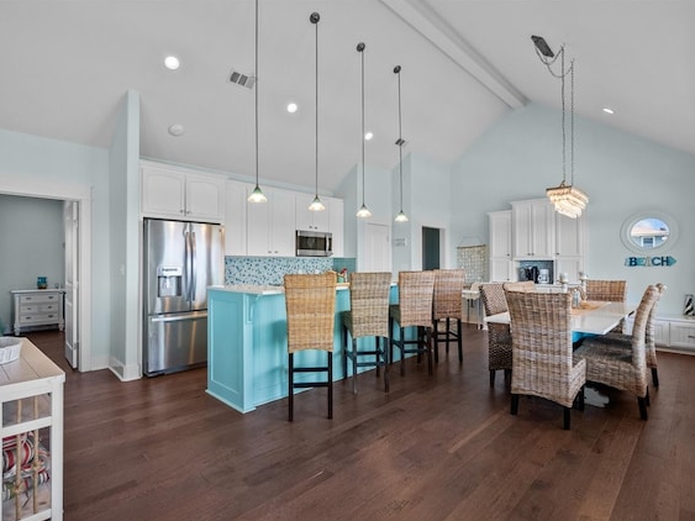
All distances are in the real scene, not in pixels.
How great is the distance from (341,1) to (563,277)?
3677 millimetres

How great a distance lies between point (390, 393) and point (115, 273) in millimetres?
3309

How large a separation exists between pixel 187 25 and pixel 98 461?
366 centimetres

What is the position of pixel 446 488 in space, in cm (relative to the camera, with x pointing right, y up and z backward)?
(52, -120, -195)

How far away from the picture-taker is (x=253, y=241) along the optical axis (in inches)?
210

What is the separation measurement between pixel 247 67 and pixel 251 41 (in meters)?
0.30

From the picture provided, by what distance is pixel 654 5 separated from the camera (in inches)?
90.9

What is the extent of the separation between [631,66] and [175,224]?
187 inches

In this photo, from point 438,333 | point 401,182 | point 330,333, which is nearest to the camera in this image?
point 330,333

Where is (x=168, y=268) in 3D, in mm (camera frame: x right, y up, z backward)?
(-1982, -88, -4153)

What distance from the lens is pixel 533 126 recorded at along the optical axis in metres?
6.39

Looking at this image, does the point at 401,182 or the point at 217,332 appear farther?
the point at 401,182

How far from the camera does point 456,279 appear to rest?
4.46m

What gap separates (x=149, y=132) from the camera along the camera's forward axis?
14.4 feet

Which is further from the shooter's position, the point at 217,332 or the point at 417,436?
the point at 217,332

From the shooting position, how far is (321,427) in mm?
2688

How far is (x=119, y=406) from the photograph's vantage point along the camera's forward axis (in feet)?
10.4

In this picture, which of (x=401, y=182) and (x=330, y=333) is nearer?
(x=330, y=333)

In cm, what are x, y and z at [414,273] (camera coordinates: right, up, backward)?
(69, -13, -378)

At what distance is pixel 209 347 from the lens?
3523 mm

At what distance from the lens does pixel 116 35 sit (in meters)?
3.38

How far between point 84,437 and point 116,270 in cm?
208

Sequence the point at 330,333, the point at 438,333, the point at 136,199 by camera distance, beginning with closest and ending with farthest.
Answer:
the point at 330,333, the point at 136,199, the point at 438,333
